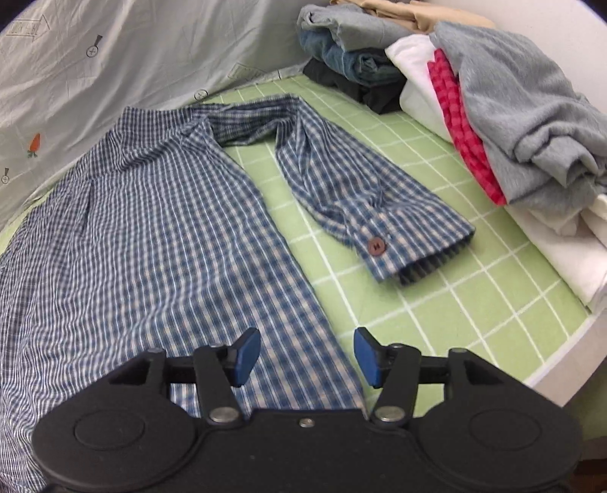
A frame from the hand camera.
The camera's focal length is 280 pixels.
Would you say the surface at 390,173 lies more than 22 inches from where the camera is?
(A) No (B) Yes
A
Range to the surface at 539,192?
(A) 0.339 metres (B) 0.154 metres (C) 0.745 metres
B
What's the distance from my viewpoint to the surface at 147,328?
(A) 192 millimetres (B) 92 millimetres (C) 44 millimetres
A
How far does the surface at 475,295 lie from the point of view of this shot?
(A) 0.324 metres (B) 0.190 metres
B
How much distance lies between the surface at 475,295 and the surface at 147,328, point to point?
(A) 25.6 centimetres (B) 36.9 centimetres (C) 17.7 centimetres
A
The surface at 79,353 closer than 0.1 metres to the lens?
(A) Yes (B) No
B
